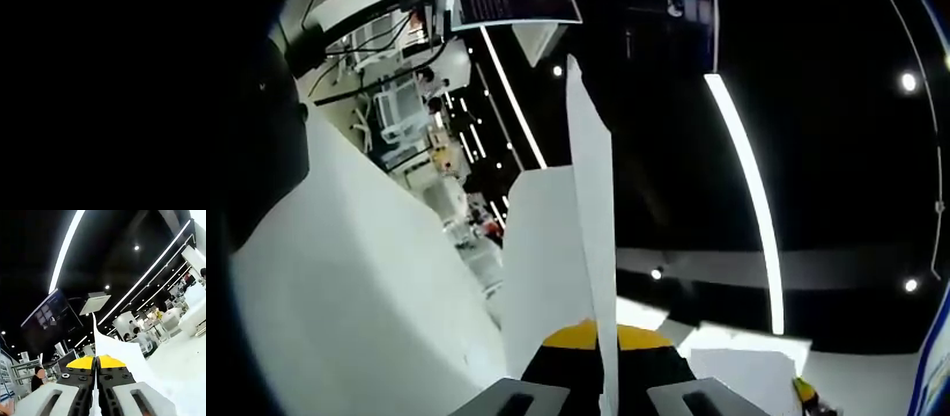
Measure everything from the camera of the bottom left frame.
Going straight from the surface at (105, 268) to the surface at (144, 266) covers 1.62m.
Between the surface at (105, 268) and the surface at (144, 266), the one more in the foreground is the surface at (105, 268).
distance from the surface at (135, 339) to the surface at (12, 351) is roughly 5.54m
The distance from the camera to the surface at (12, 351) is 3.96m.
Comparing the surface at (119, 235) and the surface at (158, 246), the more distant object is the surface at (158, 246).
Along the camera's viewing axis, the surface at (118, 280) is 3.57m out.
